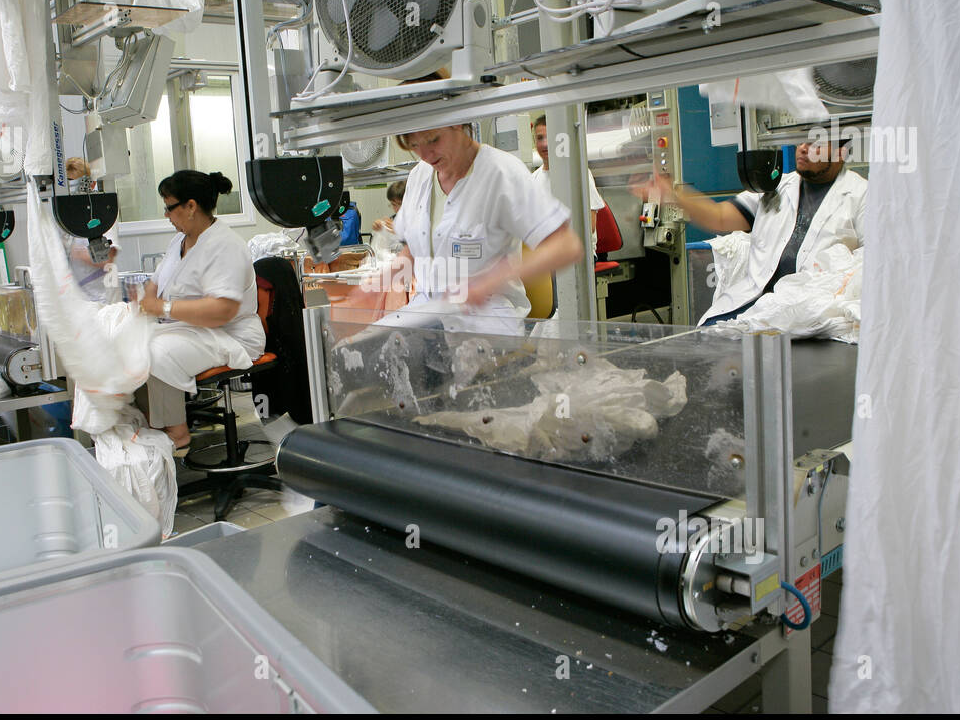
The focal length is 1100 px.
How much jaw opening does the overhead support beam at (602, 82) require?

0.07 metres

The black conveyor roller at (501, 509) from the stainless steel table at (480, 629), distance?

0.24 metres

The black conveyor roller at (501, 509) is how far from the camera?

2.28 metres

